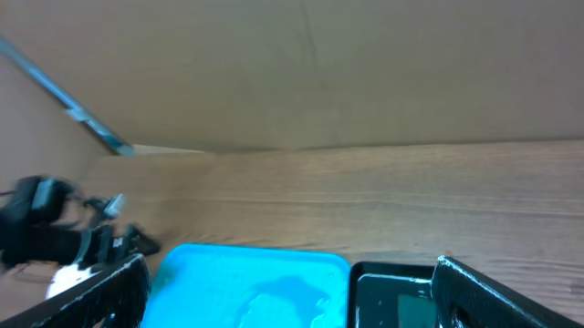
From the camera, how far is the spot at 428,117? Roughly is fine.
Maybe 61 centimeters.
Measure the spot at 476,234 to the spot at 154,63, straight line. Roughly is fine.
approx 71 centimeters
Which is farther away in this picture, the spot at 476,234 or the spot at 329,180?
The spot at 329,180 is the farther one.
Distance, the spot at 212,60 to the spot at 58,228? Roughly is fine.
About 39 centimeters apart.
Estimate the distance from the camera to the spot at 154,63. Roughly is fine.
The depth is 63 centimeters.
